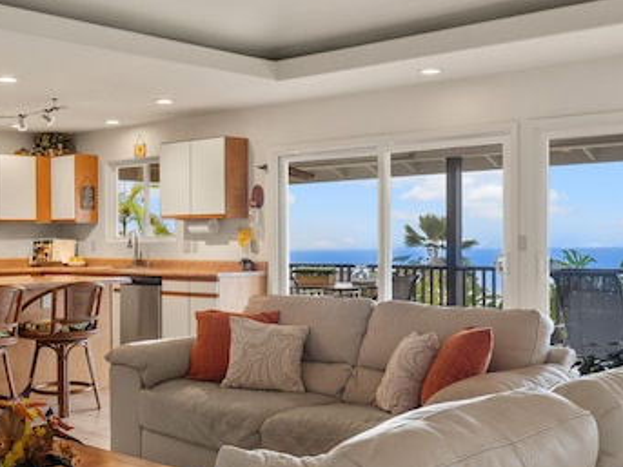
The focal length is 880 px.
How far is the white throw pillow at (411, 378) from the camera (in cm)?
382.4
